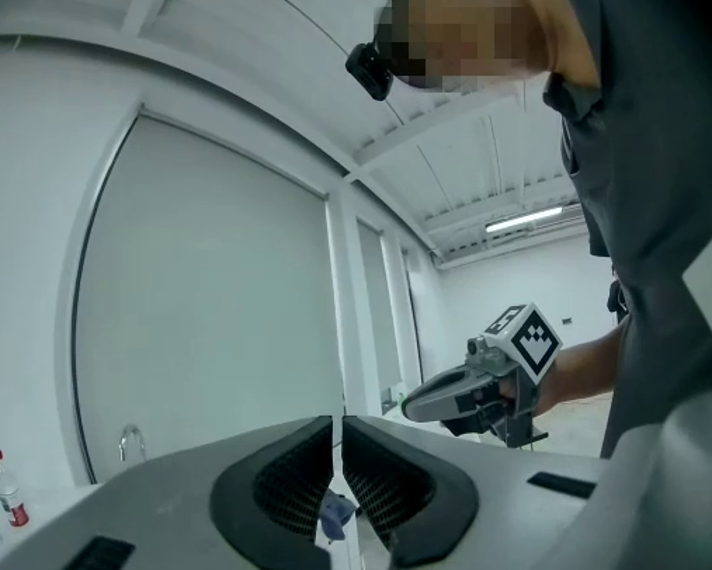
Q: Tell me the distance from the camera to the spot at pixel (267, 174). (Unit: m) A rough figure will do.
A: 1.4
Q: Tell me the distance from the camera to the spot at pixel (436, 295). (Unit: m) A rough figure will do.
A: 3.3
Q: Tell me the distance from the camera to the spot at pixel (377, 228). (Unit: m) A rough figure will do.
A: 2.5
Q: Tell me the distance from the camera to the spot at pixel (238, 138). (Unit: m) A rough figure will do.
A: 1.2
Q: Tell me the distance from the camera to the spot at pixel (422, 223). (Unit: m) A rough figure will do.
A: 3.1
